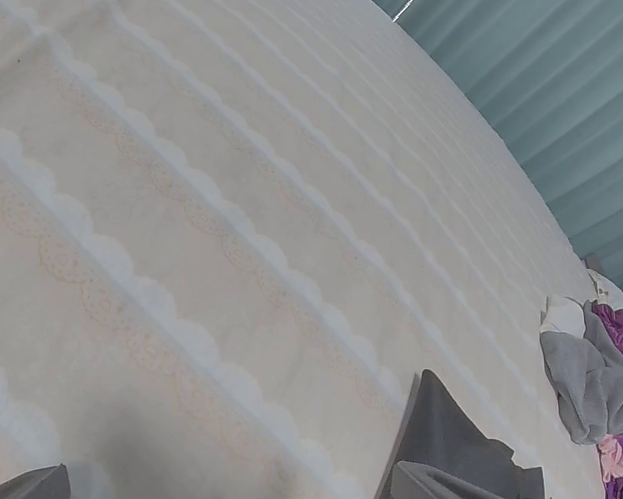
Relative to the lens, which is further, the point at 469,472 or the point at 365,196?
the point at 365,196

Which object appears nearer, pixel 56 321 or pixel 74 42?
pixel 56 321

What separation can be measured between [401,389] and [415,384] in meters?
0.02

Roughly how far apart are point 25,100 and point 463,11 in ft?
5.14

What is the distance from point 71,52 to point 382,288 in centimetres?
28.0

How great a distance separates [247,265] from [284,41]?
32.9 cm

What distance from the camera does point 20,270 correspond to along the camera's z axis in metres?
0.12

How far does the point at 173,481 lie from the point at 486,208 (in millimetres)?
590

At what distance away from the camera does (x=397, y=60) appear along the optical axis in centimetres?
73.7

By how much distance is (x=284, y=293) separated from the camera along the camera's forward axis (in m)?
0.20

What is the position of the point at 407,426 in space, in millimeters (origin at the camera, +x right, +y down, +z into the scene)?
(67, 113, 216)

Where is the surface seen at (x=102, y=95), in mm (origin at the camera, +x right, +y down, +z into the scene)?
(-126, -102, 192)

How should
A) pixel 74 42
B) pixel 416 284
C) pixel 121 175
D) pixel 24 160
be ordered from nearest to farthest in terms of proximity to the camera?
1. pixel 24 160
2. pixel 121 175
3. pixel 74 42
4. pixel 416 284

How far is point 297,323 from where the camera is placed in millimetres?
198

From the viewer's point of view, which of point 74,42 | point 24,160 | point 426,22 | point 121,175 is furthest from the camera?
point 426,22

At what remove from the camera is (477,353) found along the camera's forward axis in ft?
1.06

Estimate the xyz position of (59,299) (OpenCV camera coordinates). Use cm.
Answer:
(-10.3, 1.8, 12.1)

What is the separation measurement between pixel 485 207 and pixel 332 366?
474 millimetres

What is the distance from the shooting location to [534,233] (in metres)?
0.76

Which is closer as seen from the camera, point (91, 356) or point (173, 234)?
point (91, 356)

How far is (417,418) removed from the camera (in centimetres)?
21.4

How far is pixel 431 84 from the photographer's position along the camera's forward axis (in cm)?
83.0

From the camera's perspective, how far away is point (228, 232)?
0.655ft
